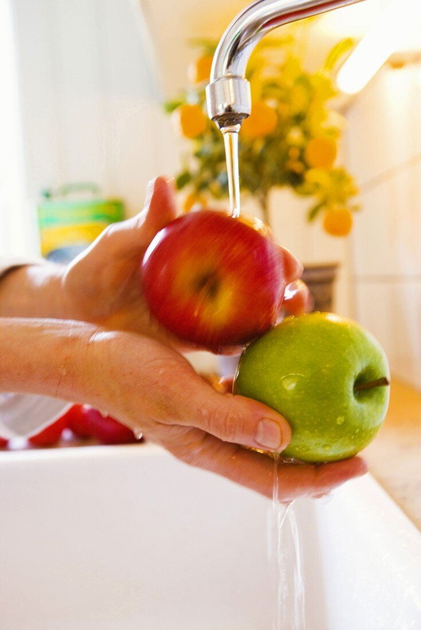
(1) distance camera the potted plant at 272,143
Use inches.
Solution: 36.3 inches.
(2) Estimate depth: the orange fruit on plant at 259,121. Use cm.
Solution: 86.2 centimeters.
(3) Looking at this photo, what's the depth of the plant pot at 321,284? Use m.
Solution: 0.959 meters.
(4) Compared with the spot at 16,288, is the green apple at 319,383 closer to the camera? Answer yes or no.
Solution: Yes.
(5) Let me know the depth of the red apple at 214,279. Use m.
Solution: 0.535 meters.
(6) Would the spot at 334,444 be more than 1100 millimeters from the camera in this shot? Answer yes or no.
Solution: No.
